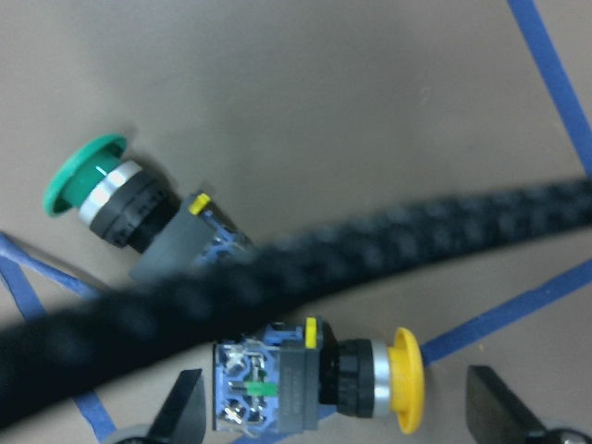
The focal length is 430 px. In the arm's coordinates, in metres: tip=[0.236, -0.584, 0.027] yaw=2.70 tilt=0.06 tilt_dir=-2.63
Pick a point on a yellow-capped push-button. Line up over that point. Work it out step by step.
Yellow-capped push-button: at (319, 379)
Spot straight below the gripper: (331, 377)
Gap right in the image: about -0.004 m
Gap up in the image: about 0.001 m
Image right, in the arm's axes = (cos(yaw), sin(yaw)) = (cos(2.70), sin(2.70)) = (-0.904, 0.427)
Image up, in the arm's axes = (-sin(yaw), cos(yaw)) = (-0.427, -0.904)
Move = gap right * image right + gap up * image up = -0.004 * (-0.904, 0.427) + 0.001 * (-0.427, -0.904) = (0.003, -0.003) m
New position = tip + move = (0.236, -0.584) + (0.003, -0.003) = (0.239, -0.587) m
Distance to move = sqrt(0.003^2 + (-0.003)^2) = 0.004 m
Already lined up (within 0.02 m)? 0.004 < 0.02, so yes
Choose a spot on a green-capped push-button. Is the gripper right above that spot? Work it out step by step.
Green-capped push-button: at (121, 208)
Spot straight below the gripper: (331, 377)
Gap right in the image: about -0.074 m
Gap up in the image: about 0.065 m
Image right, in the arm's axes = (cos(yaw), sin(yaw)) = (cos(2.70), sin(2.70)) = (-0.904, 0.427)
Image up, in the arm's axes = (-sin(yaw), cos(yaw)) = (-0.427, -0.904)
Move = gap right * image right + gap up * image up = -0.074 * (-0.904, 0.427) + 0.065 * (-0.427, -0.904) = (0.039, -0.090) m
New position = tip + move = (0.236, -0.584) + (0.039, -0.090) = (0.275, -0.674) m
Distance to move = sqrt(0.039^2 + (-0.090)^2) = 0.098 m
Lined up (within 0.02 m)? 0.098 >= 0.02, so no
